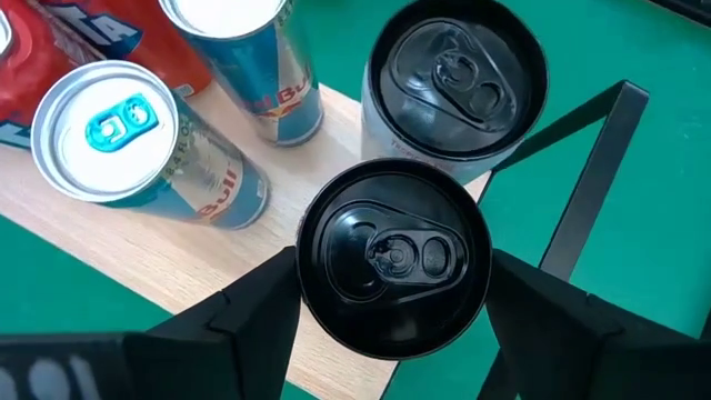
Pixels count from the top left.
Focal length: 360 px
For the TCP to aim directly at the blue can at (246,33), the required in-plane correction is 53 mm left and 68 mm up.
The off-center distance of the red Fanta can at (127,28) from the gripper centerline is 131 mm left.
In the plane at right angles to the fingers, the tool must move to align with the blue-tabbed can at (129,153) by 92 mm left and 27 mm up.
